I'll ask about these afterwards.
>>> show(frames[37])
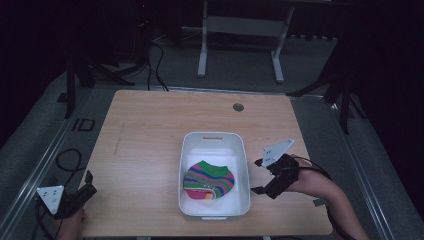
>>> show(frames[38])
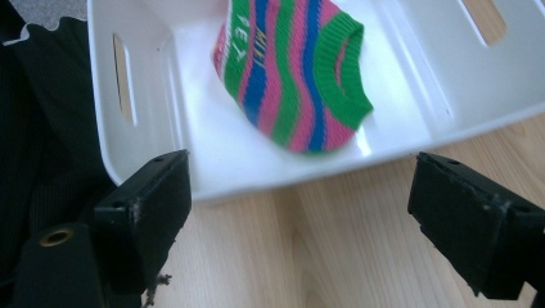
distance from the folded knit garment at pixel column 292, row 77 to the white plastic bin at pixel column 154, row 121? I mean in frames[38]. 12.2 cm.
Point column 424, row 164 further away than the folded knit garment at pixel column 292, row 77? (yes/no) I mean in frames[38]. No.
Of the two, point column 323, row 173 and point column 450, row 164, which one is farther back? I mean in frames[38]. Point column 323, row 173.
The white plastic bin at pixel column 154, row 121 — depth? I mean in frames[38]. 23.6 cm.
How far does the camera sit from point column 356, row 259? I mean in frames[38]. 22.1 cm.
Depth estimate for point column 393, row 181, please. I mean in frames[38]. 23.9 cm.
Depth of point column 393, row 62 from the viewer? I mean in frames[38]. 27.2 cm.
